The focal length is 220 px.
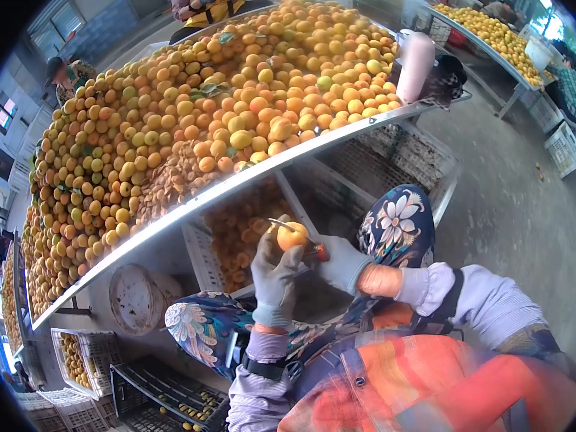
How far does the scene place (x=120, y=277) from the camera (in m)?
0.661

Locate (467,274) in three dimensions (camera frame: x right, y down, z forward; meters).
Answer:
(0.240, 0.077, 0.216)

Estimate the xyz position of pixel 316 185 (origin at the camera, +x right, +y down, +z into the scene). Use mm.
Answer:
(109, -121, 858)

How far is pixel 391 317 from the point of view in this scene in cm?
34.0

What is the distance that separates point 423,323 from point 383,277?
0.101 meters

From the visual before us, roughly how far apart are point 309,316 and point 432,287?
0.637 meters

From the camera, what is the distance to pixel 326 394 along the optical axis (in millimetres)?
201

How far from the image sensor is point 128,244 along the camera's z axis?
1.428 feet

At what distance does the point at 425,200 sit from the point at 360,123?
21.7cm

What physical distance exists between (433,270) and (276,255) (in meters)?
0.222

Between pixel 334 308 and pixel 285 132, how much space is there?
630 millimetres

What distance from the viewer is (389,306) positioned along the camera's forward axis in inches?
14.31

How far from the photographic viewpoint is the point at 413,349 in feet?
0.665

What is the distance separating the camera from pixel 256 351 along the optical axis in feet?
0.872

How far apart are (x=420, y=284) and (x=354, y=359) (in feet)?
0.421

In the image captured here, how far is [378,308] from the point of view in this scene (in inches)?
14.17

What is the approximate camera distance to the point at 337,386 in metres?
0.201

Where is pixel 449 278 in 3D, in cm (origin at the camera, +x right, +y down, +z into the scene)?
(20.9, 8.0, 22.3)
